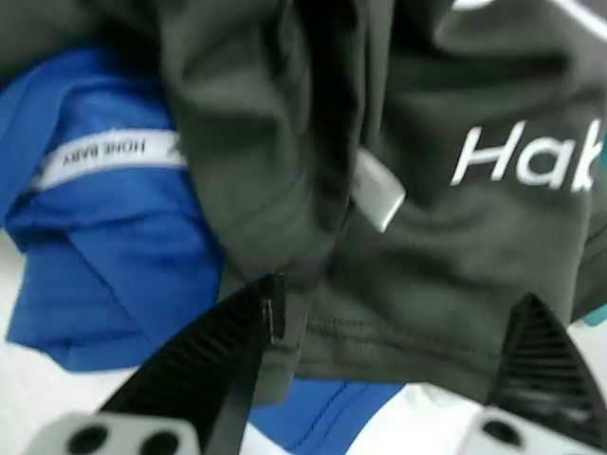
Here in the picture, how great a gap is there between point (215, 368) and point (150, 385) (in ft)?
0.044

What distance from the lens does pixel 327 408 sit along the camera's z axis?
0.172 metres

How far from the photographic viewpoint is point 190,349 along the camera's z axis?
9.7 centimetres

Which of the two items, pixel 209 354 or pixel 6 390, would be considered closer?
pixel 209 354

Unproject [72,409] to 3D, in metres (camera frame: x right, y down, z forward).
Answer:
(-0.114, 0.090, 0.213)

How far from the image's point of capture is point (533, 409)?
0.081 m

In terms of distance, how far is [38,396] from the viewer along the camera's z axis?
0.696ft

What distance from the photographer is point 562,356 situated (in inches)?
3.65

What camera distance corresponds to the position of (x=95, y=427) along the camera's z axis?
7.3cm

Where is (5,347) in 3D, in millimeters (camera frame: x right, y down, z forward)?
(-144, 58, 207)

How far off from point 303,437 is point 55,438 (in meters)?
0.116

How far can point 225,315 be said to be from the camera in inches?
4.29

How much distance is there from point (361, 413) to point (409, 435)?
2.02 inches

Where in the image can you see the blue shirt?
(105,257)

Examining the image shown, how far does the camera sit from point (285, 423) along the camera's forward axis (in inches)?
6.51

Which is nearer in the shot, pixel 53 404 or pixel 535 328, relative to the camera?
pixel 535 328

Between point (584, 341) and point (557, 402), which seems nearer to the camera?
point (557, 402)
